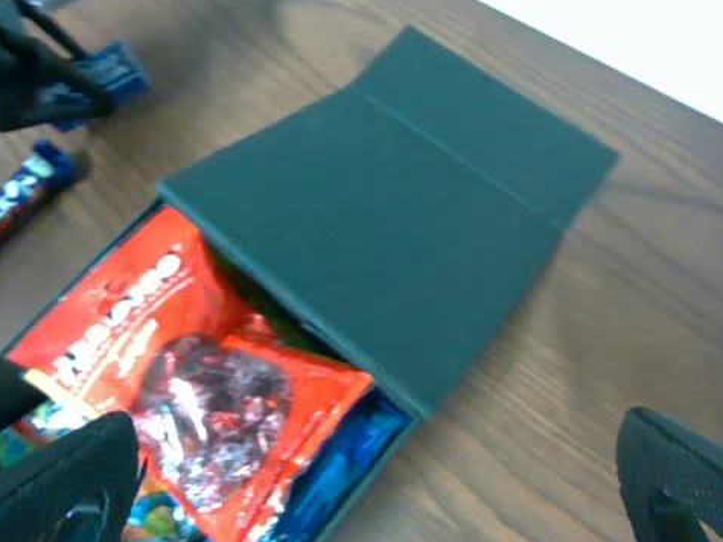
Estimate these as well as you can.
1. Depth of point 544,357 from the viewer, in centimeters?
Roughly 32.3 cm
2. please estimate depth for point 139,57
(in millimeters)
Roughly 418 mm
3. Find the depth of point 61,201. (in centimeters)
Roughly 38.1 cm
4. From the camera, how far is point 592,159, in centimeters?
Roughly 36.2 cm
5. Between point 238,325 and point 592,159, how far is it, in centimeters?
Roughly 27.9 cm
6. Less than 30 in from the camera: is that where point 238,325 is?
Yes
